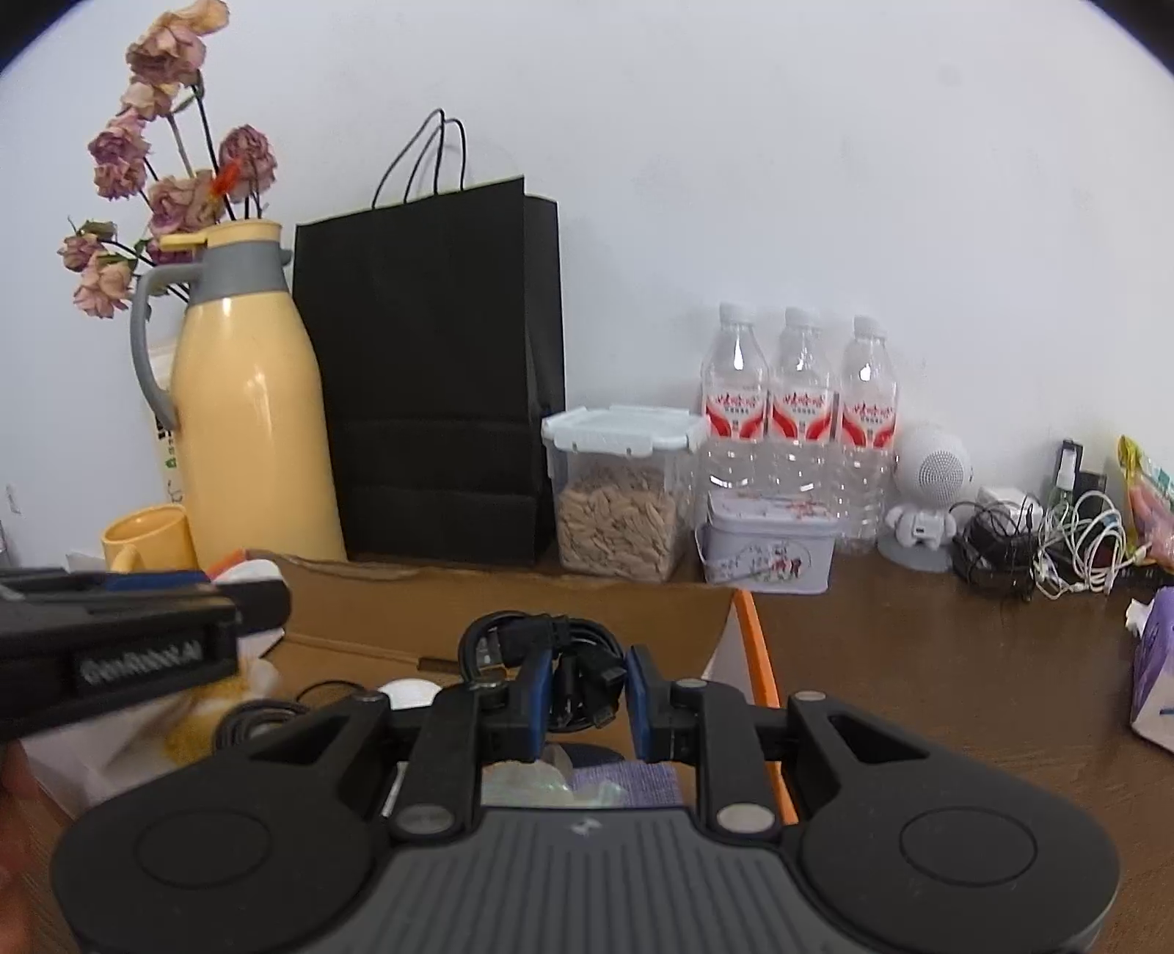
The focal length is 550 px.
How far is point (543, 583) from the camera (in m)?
0.297
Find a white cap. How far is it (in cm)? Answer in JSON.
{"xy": [866, 326], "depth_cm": 42.7}
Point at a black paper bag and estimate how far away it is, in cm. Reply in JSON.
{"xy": [430, 306], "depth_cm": 41.8}
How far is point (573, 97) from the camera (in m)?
0.419
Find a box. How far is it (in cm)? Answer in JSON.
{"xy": [621, 468], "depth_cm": 40.9}
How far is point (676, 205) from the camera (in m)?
0.448
